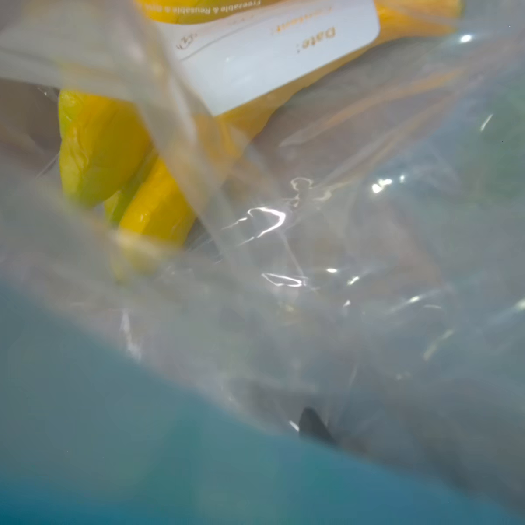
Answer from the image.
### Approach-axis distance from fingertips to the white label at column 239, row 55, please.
7.4cm

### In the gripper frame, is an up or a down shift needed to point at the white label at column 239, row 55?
up

